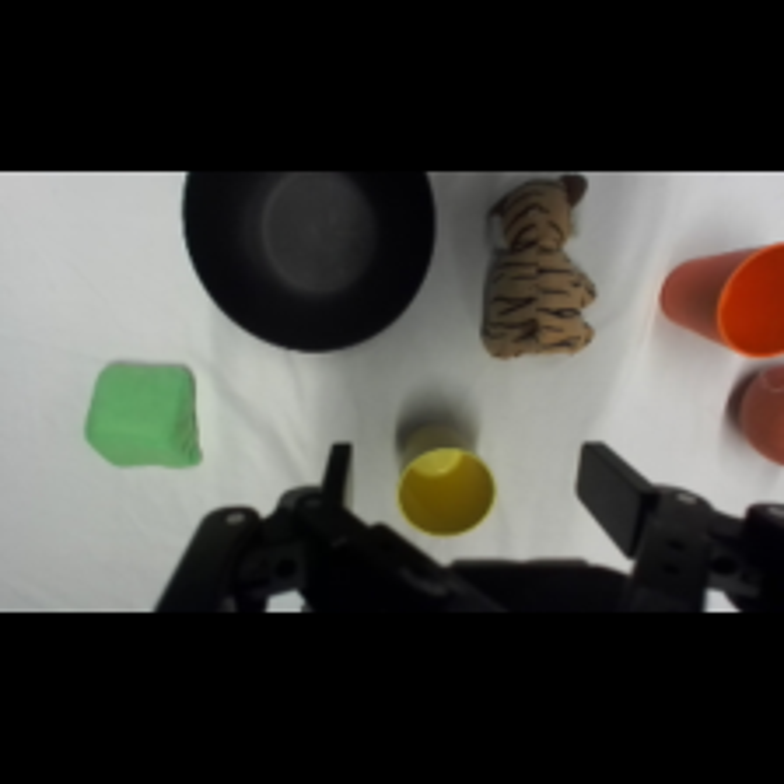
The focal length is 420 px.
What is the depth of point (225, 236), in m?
0.323
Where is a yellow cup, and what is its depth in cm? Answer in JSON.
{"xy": [446, 488], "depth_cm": 39.4}
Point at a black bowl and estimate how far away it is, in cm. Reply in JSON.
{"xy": [299, 260], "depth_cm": 35.8}
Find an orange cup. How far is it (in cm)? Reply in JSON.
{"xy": [736, 313], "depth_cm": 34.5}
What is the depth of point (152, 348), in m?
0.383
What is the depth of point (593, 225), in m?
0.359
